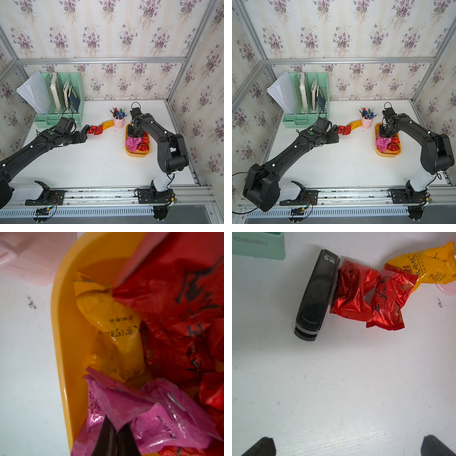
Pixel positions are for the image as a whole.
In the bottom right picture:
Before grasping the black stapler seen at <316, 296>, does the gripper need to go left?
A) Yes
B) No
A
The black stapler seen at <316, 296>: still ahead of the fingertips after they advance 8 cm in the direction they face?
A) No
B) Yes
B
